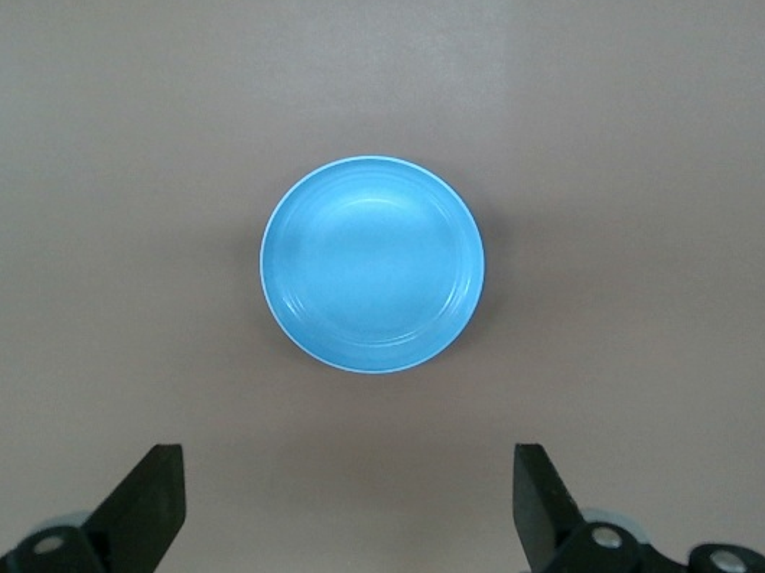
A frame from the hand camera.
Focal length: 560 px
Tell me whether the jaws would still fall short of the blue plate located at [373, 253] once pushed 70 cm along their axis. no
